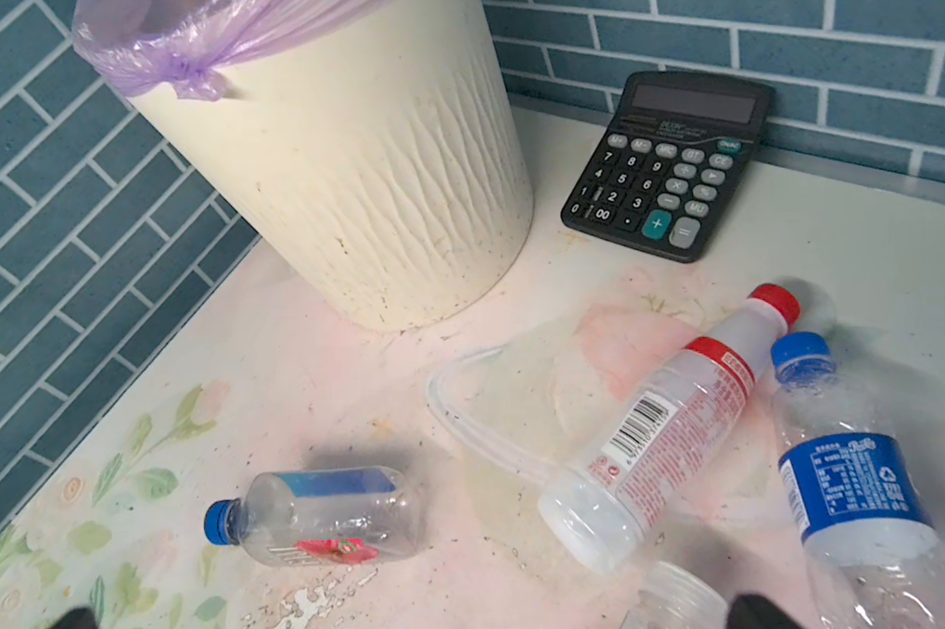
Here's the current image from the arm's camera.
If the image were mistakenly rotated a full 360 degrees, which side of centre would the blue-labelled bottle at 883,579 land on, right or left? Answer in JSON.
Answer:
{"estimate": "right"}
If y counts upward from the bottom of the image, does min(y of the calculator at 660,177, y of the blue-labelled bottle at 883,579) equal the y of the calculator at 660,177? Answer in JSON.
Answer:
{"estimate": "no"}
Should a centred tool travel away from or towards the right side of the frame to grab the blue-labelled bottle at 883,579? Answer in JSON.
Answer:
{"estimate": "towards"}
